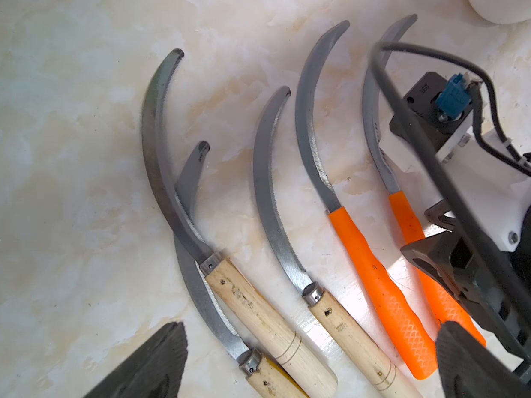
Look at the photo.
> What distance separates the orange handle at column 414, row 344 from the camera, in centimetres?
The camera is 23.2 cm from the orange handle at column 414, row 344.
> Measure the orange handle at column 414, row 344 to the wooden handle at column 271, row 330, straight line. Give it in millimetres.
Around 117 mm, point to point.
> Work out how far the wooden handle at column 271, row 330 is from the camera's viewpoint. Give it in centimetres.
It's about 20.9 cm away.
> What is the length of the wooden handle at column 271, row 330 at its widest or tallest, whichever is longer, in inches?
4.9 in or so.
